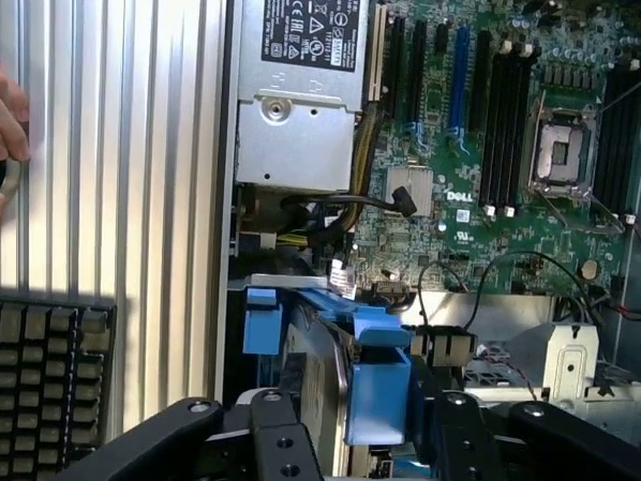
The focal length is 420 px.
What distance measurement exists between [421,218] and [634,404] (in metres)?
0.248

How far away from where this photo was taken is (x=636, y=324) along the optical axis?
0.424 m

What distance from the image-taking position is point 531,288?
42.9 cm

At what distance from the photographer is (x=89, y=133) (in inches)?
14.70

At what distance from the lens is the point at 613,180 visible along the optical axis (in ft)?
1.410

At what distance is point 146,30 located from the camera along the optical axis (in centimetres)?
37.4

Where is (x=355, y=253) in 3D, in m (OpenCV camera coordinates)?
(0.033, 0.012, 0.398)

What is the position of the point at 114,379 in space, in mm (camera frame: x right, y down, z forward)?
(-196, 132, 393)

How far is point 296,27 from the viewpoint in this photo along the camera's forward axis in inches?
8.88

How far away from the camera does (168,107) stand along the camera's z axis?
382 mm

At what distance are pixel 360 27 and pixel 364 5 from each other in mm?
12

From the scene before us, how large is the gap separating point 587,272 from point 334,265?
0.939ft

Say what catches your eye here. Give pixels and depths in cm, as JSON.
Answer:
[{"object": "black keyboard", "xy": [31, 408], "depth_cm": 35.1}]

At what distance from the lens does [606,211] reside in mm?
407

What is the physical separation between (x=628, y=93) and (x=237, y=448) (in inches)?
19.89

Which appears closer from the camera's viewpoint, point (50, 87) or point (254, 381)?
point (254, 381)

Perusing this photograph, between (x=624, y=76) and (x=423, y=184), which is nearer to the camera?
(x=423, y=184)

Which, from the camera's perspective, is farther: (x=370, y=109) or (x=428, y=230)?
(x=428, y=230)
